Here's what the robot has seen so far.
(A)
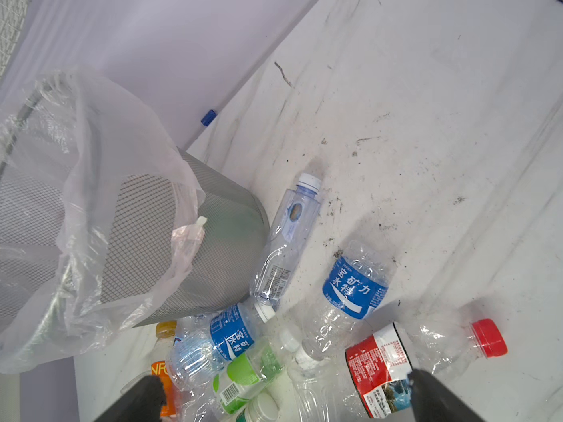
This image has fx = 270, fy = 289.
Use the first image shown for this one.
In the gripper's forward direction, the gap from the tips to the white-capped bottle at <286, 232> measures 277 mm.
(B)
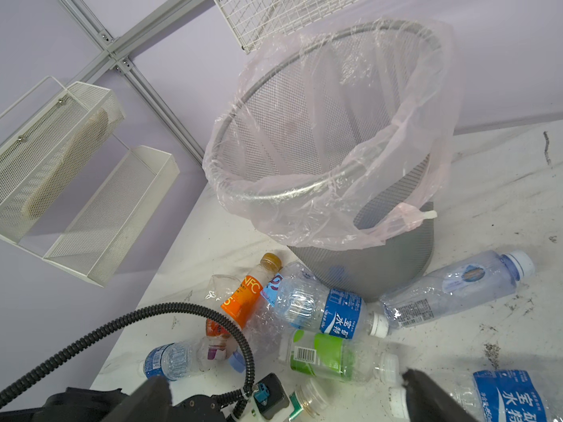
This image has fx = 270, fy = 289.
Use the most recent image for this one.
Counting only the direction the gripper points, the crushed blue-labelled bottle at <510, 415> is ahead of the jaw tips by 88 mm.
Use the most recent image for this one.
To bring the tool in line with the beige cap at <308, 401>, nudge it right.
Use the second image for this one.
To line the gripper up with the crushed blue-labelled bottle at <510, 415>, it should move 213 mm to the right and 168 mm down.
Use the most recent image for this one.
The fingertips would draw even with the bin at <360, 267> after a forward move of 221 mm.
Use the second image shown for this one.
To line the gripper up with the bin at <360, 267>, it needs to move 100 mm to the right.
